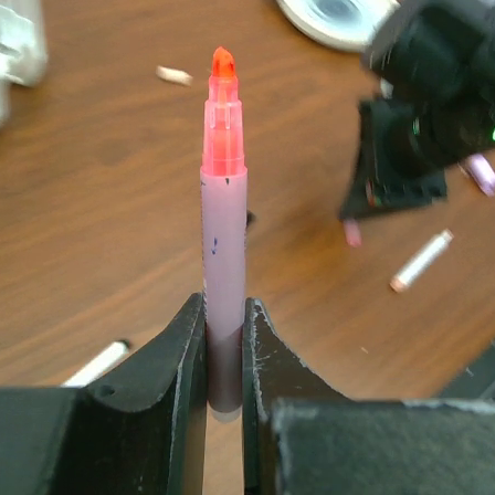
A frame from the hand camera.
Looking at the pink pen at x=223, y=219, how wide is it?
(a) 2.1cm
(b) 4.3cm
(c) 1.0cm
c

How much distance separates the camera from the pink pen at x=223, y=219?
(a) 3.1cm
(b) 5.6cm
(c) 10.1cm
c

